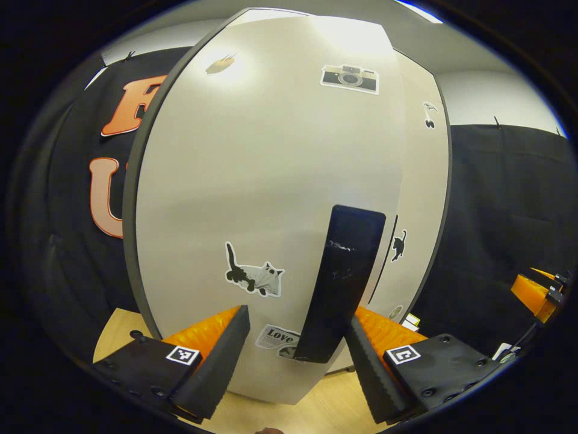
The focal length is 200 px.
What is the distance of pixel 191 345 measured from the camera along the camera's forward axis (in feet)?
0.250

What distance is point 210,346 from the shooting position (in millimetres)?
80

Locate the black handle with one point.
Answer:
(345, 278)

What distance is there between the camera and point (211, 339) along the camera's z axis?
0.290ft

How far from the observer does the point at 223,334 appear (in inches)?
3.81

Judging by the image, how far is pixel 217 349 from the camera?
7.8cm

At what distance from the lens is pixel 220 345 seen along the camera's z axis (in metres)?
0.083
